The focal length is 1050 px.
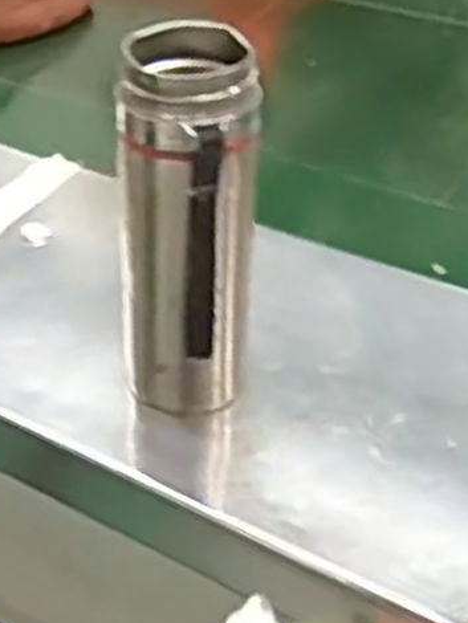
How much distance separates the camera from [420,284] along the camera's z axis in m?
0.689

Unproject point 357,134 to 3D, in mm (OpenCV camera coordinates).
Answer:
(183, -264, 1606)

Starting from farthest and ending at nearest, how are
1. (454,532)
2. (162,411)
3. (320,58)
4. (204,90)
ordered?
1. (320,58)
2. (162,411)
3. (454,532)
4. (204,90)

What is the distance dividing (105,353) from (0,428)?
3.31 inches

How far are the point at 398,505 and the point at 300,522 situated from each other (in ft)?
0.175

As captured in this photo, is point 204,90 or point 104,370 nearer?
point 204,90

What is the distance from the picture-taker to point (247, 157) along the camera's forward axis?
0.525 meters

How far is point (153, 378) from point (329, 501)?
12.2 cm

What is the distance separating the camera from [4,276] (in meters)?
0.694

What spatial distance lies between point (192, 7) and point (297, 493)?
3.958 ft

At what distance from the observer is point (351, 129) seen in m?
1.617

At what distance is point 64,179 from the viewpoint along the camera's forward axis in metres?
0.786

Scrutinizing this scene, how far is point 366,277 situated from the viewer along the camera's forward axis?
69.4cm

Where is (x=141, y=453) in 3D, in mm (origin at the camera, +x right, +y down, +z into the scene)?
(-54, 83, 609)

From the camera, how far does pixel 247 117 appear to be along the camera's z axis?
1.697 feet

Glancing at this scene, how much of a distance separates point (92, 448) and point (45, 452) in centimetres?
3.3

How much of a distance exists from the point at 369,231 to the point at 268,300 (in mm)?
213

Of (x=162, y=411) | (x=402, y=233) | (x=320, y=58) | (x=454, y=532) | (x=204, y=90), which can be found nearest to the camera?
(x=204, y=90)

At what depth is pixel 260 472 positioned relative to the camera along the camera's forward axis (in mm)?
562

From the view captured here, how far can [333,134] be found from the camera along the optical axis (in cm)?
165.6

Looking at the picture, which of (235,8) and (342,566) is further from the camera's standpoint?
(235,8)

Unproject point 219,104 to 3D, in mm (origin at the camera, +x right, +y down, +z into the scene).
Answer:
(-7, -97, 498)
